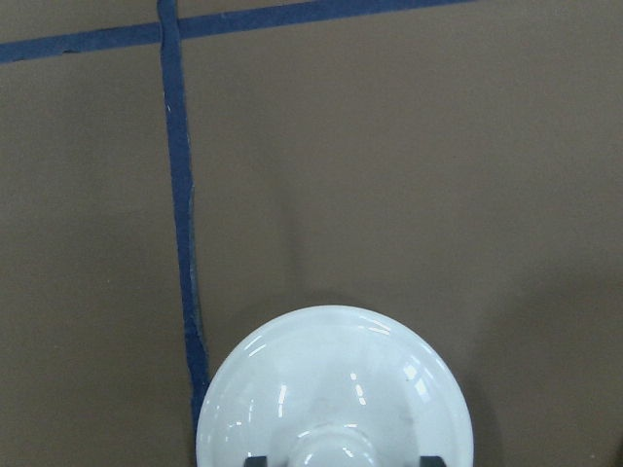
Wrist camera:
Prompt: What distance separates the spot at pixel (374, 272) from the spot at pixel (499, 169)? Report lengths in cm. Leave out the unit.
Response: 7.3

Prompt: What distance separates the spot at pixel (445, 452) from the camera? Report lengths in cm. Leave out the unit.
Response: 18.8

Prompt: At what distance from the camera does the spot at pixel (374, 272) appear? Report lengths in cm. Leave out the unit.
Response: 20.1

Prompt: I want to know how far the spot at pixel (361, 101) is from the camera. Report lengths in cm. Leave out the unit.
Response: 20.6

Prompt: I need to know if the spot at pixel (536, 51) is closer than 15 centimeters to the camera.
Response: no

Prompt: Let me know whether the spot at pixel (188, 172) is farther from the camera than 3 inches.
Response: yes

